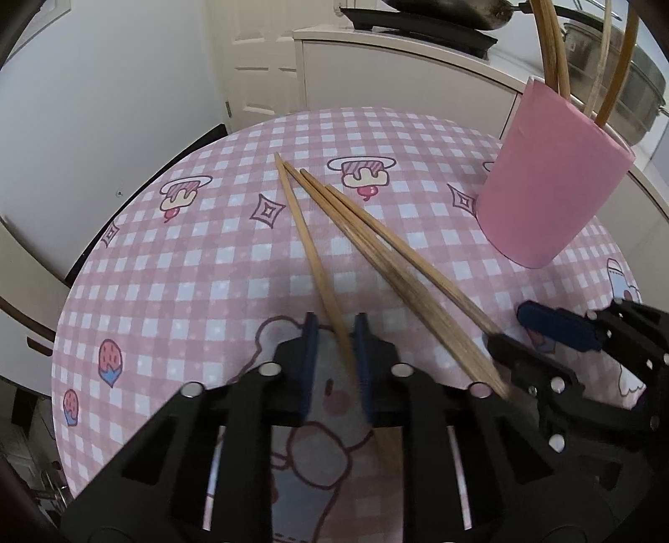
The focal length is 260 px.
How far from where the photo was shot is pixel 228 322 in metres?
0.128

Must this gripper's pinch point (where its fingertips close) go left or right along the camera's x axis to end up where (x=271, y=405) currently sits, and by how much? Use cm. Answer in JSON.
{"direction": "left", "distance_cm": 1.9}

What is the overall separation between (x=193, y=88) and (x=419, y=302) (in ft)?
5.212

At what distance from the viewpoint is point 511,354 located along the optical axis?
10.0cm

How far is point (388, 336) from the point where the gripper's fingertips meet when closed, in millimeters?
27

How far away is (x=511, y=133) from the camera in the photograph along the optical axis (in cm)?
11.4

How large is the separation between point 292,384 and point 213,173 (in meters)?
0.189

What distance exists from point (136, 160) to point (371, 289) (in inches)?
58.34

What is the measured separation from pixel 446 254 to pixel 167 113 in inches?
59.99

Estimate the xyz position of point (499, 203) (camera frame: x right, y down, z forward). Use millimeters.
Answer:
(104, -35, 138)

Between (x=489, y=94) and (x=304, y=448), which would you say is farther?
(x=489, y=94)

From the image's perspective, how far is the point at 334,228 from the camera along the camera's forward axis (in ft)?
0.528

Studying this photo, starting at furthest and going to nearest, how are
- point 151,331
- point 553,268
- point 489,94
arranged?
point 489,94, point 553,268, point 151,331

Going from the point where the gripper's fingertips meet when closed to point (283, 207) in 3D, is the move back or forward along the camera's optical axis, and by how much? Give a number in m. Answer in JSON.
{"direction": "forward", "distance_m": 0.041}

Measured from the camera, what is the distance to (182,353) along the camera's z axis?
11.6cm

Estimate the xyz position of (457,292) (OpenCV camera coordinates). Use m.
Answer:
(0.069, 0.020, 0.137)

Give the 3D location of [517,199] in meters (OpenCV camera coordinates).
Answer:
(0.107, -0.034, 0.123)

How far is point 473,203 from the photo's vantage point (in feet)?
0.576

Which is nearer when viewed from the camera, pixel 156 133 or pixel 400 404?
pixel 400 404

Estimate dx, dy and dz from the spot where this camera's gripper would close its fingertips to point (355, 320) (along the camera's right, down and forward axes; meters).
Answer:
(0.009, -0.005, -0.012)

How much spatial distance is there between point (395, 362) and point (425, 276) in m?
0.070

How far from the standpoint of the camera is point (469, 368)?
0.112 metres

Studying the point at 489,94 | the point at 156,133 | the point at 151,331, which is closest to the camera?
the point at 151,331

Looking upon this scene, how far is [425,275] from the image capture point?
14.2cm

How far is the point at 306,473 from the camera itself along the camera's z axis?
0.285ft

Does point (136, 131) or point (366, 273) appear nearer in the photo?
point (366, 273)

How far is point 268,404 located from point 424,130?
26.3cm
